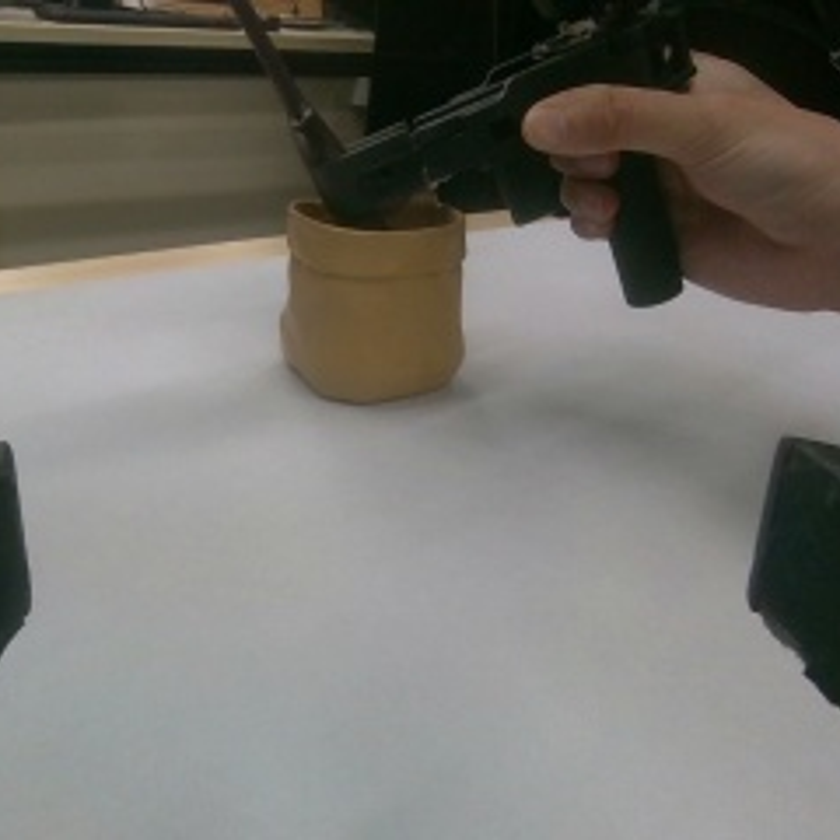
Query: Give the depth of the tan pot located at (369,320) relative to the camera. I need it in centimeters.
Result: Approx. 31.6 cm
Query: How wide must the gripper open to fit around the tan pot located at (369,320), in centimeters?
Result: Approx. 7.5 cm
